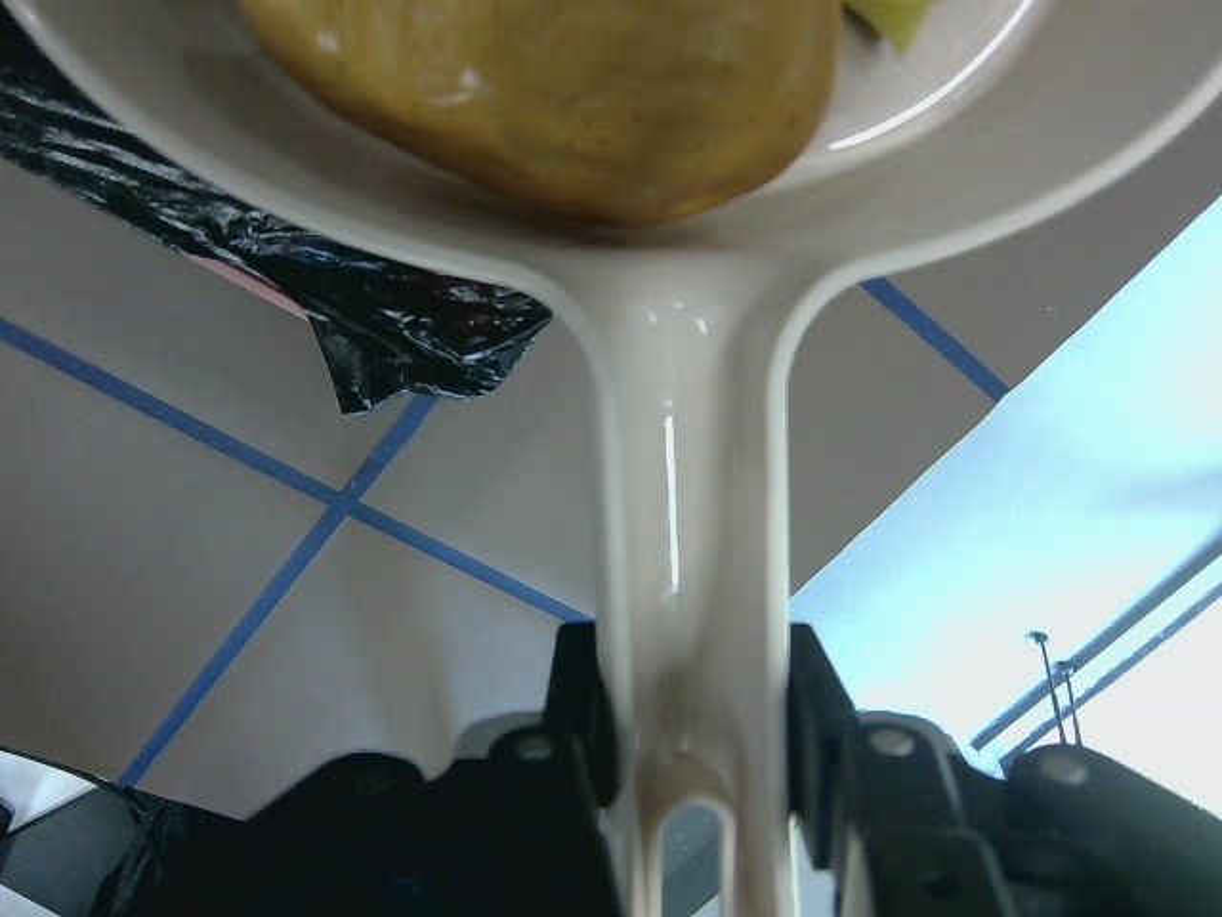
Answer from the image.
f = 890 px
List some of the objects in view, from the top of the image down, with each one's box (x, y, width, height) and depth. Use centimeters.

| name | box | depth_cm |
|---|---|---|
| yellow food piece | [242, 0, 598, 224] | 14.6 |
| black plastic bag | [0, 8, 550, 405] | 28.2 |

